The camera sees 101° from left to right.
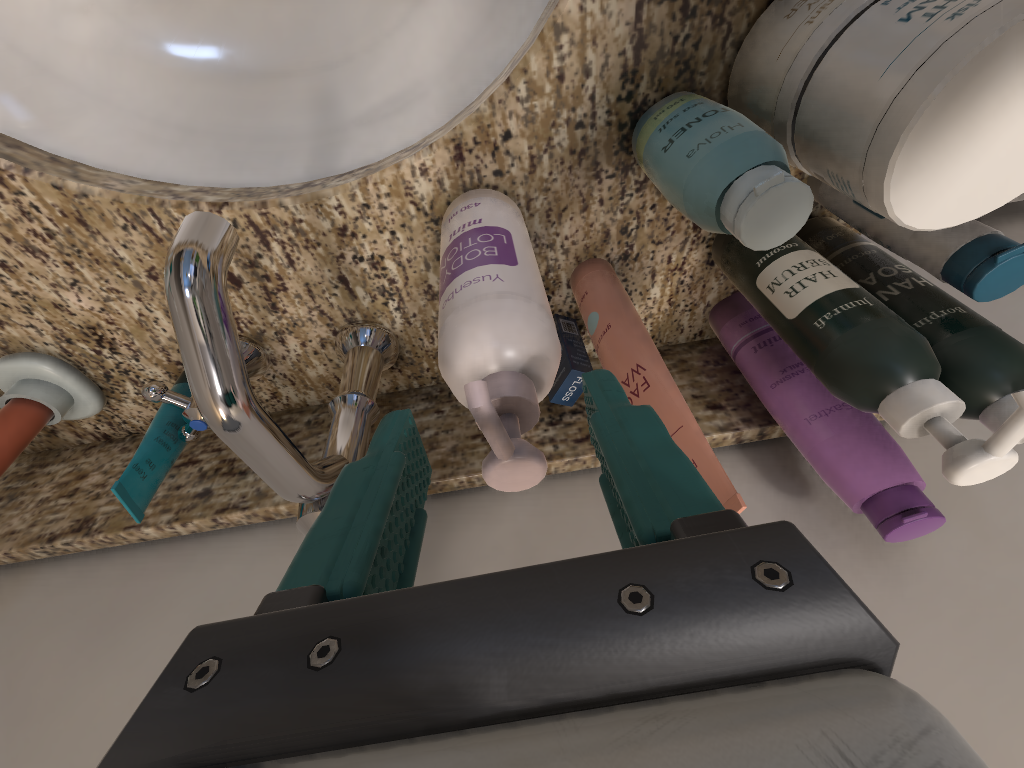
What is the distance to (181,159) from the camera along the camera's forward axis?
0.317 m

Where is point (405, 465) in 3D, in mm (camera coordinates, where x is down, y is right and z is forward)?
(25, -33, 132)

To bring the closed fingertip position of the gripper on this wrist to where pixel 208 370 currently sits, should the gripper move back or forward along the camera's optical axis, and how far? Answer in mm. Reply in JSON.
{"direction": "forward", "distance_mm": 22}

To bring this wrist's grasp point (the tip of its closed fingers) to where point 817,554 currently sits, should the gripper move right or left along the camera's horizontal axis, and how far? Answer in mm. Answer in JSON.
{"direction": "right", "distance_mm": 44}

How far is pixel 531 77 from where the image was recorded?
0.255 metres

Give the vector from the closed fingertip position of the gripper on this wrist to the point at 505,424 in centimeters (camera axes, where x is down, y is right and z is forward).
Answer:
(0.3, 0.0, 2.5)

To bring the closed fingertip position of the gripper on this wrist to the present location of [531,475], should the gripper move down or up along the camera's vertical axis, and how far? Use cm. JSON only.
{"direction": "down", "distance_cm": 2.1}

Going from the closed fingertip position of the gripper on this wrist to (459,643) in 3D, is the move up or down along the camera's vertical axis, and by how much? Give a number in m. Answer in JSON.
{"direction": "down", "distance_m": 0.020}

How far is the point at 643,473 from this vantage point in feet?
0.304

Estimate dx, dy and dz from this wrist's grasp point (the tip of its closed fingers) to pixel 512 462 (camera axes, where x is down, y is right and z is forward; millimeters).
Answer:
(15, 3, 4)

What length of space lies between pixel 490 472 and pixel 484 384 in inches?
1.54

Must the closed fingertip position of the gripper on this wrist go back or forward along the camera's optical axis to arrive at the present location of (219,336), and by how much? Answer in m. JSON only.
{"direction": "forward", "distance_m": 0.024}

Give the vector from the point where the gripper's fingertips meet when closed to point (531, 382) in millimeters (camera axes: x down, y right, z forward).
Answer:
(-15, 12, 37)

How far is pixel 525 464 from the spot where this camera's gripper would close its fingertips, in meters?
0.019

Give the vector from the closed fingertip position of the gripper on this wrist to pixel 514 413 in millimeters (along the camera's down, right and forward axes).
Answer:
(-2, 4, 30)

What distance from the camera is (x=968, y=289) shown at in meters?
0.221

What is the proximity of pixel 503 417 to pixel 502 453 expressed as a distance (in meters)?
0.029

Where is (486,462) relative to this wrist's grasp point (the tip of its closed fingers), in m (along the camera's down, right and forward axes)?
(0.015, -0.007, 0.008)

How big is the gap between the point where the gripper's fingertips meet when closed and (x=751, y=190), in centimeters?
15.1

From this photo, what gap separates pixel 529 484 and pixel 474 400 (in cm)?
5.1
